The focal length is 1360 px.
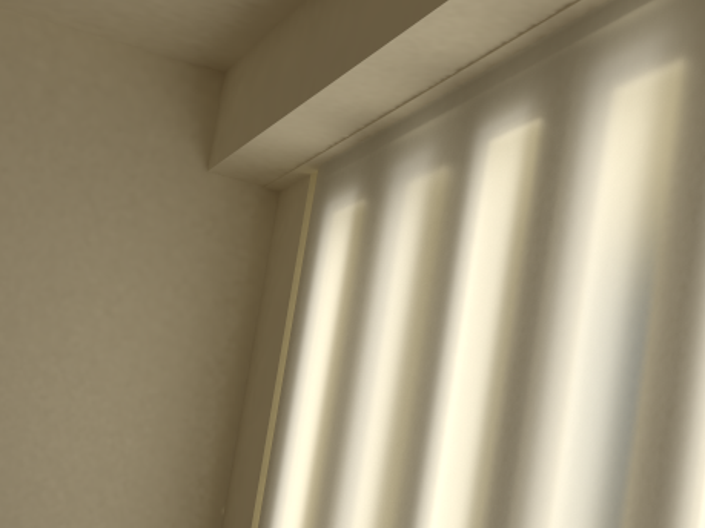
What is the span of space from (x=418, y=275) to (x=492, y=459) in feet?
2.63

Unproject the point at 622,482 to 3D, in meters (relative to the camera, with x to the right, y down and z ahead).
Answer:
(0.54, 0.44, 2.73)

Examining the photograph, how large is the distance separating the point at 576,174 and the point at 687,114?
406 millimetres

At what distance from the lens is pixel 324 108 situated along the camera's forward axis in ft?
14.3

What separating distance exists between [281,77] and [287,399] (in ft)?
3.58

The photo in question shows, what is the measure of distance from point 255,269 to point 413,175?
1348 millimetres

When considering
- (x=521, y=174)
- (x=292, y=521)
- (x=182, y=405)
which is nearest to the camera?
(x=521, y=174)

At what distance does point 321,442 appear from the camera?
14.1 feet

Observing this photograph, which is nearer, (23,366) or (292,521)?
(292,521)

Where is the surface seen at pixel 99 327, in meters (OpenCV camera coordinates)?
(-0.94, 0.24, 5.03)

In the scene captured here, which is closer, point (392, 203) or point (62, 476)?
point (392, 203)

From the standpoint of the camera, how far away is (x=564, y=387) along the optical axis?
3.03 meters

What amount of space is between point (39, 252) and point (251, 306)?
839mm

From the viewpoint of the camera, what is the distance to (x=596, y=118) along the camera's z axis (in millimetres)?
3187

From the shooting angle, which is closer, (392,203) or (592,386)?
(592,386)

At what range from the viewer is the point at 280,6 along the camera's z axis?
4.66 meters

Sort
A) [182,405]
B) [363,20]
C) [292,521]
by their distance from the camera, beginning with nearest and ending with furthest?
[363,20] < [292,521] < [182,405]

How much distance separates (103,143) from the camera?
514cm

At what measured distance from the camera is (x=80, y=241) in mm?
5051

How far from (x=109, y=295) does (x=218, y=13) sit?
1.11m

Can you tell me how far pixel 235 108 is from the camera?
5.09 meters

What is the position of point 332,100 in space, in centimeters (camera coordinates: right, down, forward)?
(-6, -50, 427)

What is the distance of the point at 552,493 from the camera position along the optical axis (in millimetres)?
2965
